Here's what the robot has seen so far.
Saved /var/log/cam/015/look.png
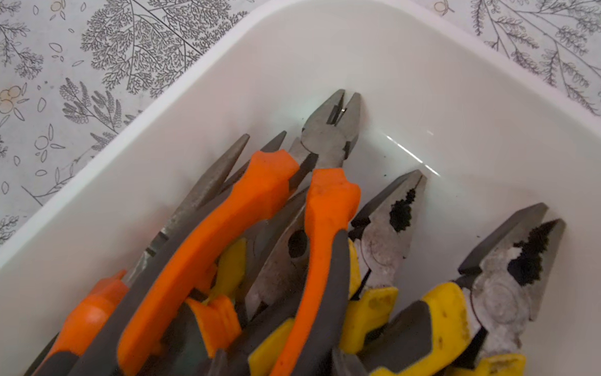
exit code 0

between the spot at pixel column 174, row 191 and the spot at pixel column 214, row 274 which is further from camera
The spot at pixel column 174, row 191
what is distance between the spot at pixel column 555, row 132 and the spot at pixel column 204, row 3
7.7 inches
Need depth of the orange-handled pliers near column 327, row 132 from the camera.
5.9 inches
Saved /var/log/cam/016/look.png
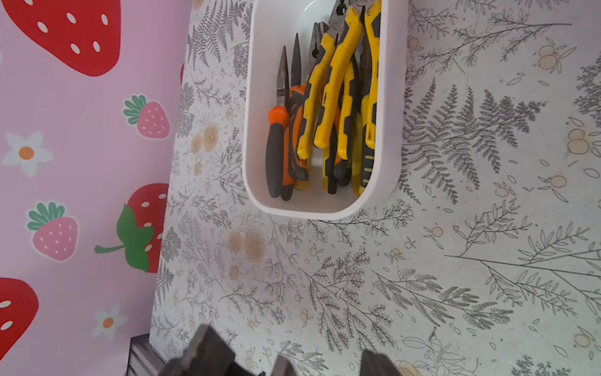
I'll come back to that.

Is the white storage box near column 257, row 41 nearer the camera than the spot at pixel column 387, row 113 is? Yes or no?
No
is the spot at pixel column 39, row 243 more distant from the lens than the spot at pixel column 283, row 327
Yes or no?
Yes
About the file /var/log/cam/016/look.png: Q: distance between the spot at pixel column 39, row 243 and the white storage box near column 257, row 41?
18.4 inches
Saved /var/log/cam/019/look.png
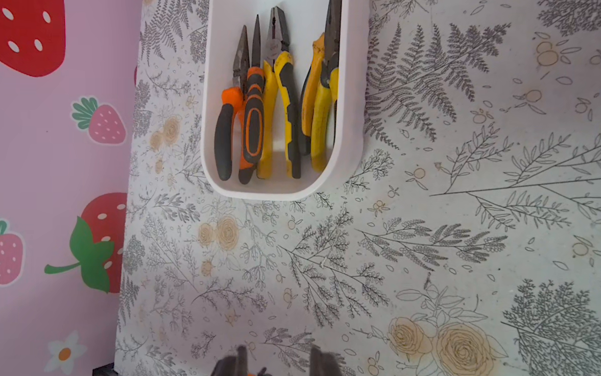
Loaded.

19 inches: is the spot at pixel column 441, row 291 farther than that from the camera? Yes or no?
No
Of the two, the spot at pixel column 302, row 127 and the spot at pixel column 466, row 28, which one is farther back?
The spot at pixel column 302, row 127
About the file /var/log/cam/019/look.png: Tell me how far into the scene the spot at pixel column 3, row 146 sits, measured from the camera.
18.5 inches
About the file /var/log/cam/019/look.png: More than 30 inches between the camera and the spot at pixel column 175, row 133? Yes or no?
No
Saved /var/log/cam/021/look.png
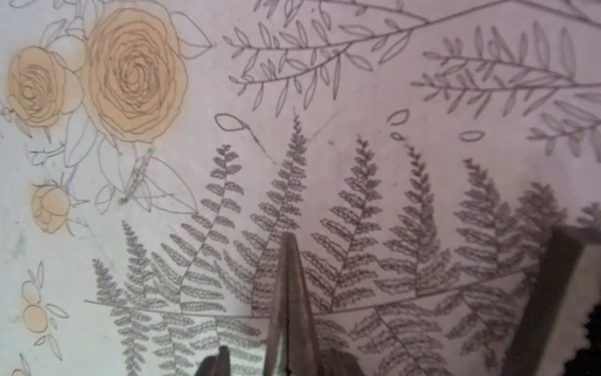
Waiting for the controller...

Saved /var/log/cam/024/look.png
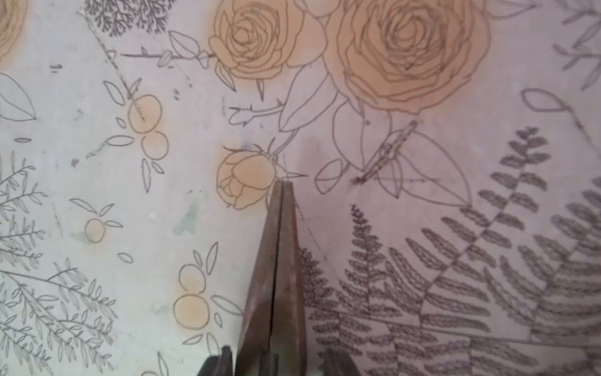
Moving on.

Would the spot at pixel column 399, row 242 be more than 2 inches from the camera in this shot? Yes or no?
Yes
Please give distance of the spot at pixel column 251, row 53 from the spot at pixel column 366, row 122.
1.4 inches
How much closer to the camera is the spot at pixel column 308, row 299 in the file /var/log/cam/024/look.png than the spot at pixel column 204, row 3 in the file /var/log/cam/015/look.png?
4.5 inches
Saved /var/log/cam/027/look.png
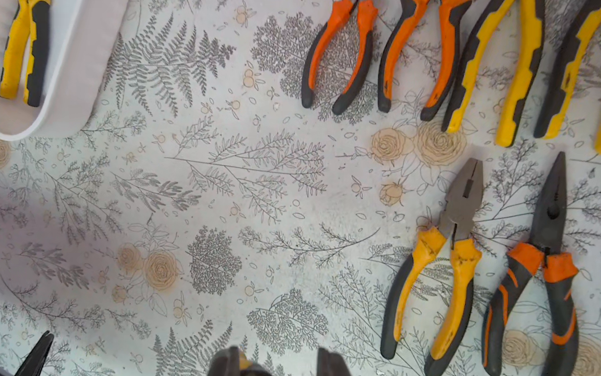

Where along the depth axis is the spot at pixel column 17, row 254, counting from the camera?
15.3 inches
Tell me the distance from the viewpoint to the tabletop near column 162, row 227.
13.7 inches
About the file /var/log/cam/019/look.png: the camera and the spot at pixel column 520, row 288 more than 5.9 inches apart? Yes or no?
Yes
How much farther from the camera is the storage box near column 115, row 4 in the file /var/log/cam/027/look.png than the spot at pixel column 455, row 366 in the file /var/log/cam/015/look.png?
9.0 inches
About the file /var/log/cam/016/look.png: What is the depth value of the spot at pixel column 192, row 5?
23.4 inches
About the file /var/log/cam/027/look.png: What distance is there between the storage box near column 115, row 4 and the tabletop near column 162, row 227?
8.6 inches
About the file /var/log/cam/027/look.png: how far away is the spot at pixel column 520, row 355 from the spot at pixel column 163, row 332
12.4 inches
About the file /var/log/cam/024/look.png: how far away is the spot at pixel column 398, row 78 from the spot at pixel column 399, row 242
1.6 inches
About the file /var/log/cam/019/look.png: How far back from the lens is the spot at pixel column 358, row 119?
11.5 inches
